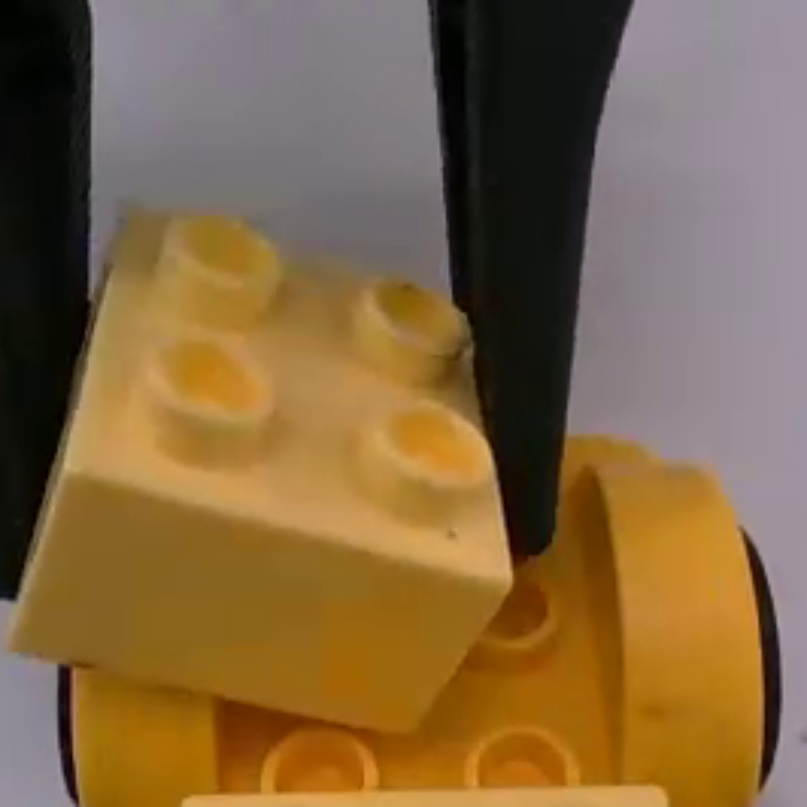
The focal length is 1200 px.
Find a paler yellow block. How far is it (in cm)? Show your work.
Location: (274, 532)
Edges: (72, 421), (505, 537)
Size in pixels = sqrt((505 - 72)^2 + (537 - 421)^2) = 448 px
Real size: about 3.1 cm
Distance = focal length * real size / size in pixels = 1200 * 3.1 / 448 = 8.3 cm
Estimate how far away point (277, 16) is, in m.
0.214
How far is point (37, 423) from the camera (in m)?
0.091
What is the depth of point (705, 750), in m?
0.093
